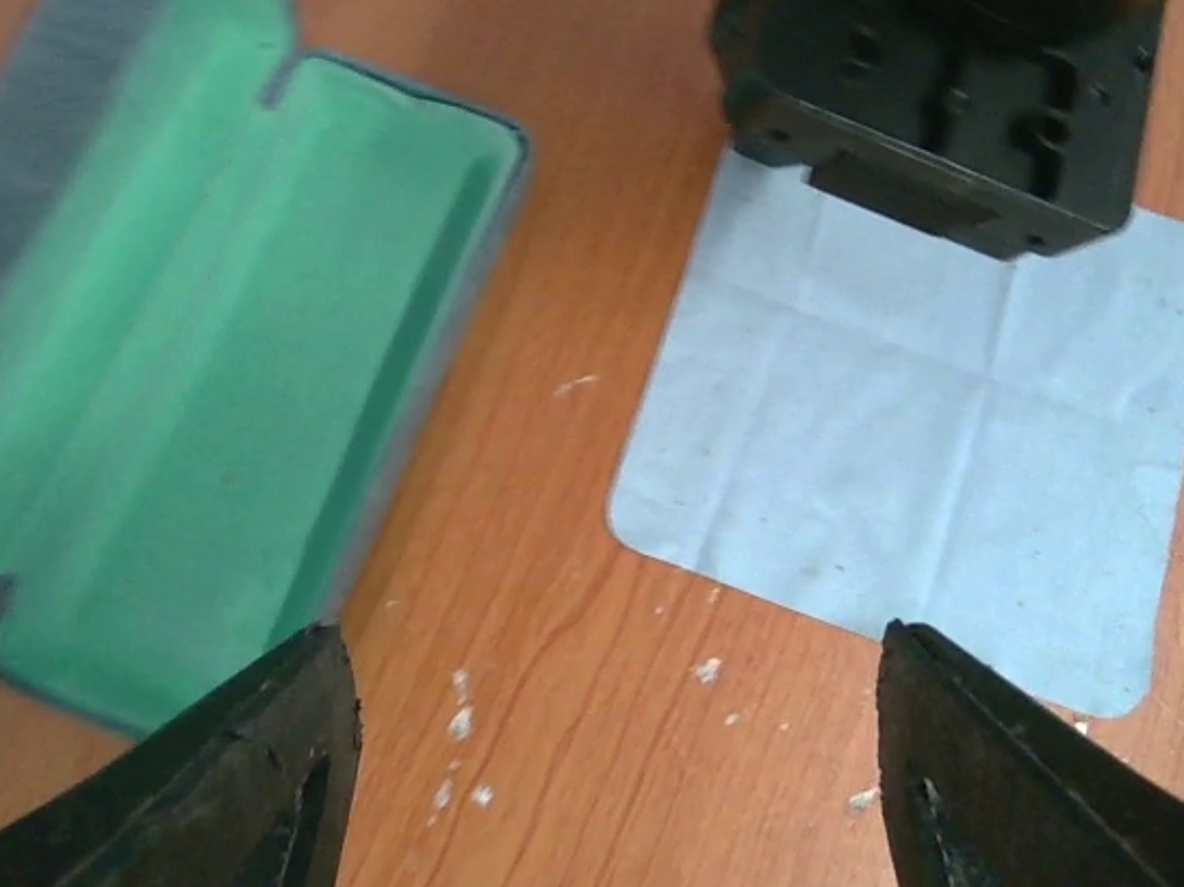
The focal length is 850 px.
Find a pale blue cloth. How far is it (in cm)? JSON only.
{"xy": [896, 421], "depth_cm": 21.7}
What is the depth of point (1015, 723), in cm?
6.9
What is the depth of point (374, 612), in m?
0.200
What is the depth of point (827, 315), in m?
0.222
